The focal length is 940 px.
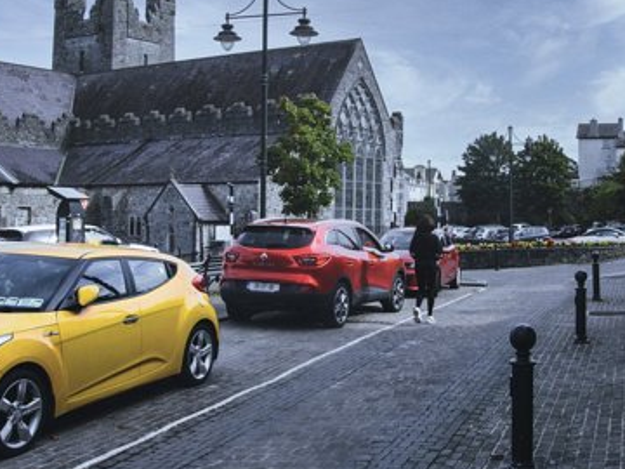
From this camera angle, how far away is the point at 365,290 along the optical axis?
15621 millimetres

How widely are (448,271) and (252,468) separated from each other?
16.8 m

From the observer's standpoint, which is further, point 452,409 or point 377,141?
point 377,141

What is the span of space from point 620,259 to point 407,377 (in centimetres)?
3099

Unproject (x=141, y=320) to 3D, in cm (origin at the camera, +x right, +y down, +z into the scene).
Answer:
(-156, 79, 854)

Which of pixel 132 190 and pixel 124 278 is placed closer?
pixel 124 278

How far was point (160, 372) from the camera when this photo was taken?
892 centimetres

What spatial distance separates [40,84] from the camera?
7108 cm

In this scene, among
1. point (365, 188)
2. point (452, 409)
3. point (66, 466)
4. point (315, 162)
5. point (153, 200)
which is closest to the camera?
point (66, 466)

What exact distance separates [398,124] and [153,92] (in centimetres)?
1969

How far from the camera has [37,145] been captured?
65910 mm

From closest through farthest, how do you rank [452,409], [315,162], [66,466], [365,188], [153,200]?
1. [66,466]
2. [452,409]
3. [315,162]
4. [153,200]
5. [365,188]

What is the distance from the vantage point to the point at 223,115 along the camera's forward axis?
65.1m

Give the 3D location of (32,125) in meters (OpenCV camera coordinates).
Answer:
(-19.58, -7.56, 65.72)

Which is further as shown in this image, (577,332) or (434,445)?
(577,332)

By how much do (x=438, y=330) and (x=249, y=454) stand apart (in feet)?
24.6

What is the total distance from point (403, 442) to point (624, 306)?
1088 centimetres

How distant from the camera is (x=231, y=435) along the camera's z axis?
7464 mm

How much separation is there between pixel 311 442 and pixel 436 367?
3684 mm

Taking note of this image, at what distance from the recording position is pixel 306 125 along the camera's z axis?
4487 centimetres

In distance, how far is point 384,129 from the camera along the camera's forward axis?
70.0m

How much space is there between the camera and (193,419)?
8043mm

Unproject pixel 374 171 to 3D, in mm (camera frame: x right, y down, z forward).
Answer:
(4473, -4595, 68988)
